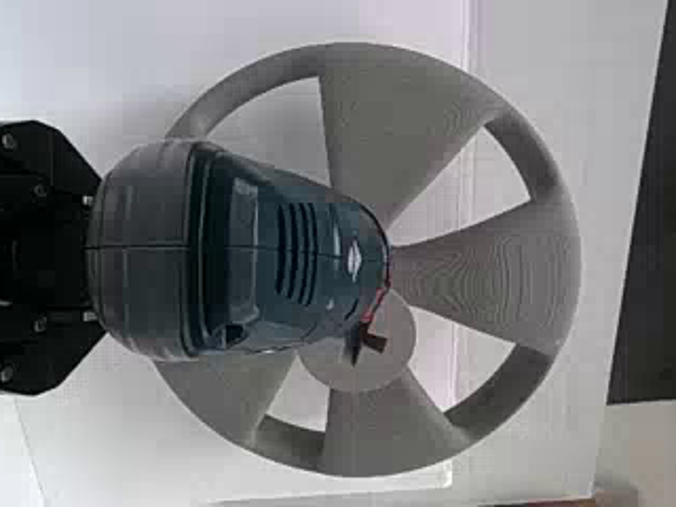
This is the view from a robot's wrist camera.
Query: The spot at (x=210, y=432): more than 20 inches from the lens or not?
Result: no
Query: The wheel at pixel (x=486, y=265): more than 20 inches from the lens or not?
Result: no
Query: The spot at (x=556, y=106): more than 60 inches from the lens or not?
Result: no
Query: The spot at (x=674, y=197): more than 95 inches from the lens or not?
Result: no
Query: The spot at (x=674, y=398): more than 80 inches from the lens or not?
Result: no
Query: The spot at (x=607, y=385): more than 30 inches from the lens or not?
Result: yes
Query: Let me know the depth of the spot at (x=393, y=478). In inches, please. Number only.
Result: 17.4
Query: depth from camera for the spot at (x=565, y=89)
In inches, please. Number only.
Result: 36.1
